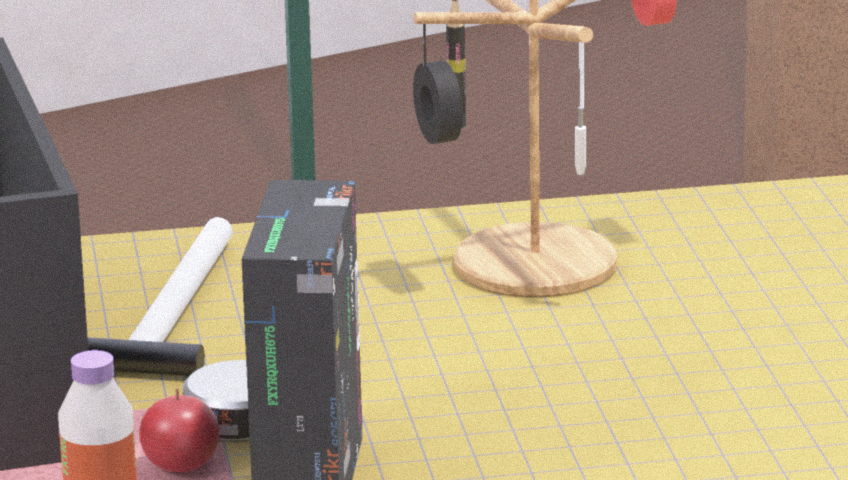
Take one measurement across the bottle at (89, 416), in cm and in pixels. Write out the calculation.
Real size ≈ 5.2 cm
Edge pixels: (59, 418), (132, 414)
Apparent size = √((132 - 59)² + (418 - 414)²) = 73 px
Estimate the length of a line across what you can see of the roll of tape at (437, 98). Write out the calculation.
Real size ≈ 6.7 cm
Edge pixels: (432, 62), (443, 142)
Apparent size = √((443 - 432)² + (142 - 62)²) = 81 px
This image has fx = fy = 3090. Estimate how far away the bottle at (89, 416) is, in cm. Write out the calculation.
Distance = focal length · real size / apparent size = 3090 · 5.2 / 73 = 220.1 cm
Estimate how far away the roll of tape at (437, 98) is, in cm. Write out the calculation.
Distance = focal length · real size / apparent size = 3090 · 6.7 / 81 = 255.6 cm
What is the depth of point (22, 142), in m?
2.504
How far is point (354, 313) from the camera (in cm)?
234.3
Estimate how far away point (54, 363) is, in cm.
235.3
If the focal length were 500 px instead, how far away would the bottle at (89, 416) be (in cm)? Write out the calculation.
Distance = focal length · real size / apparent size = 500 · 5.2 / 73 = 35.6 cm
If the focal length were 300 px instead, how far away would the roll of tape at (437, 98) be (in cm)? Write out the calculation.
Distance = focal length · real size / apparent size = 300 · 6.7 / 81 = 24.8 cm
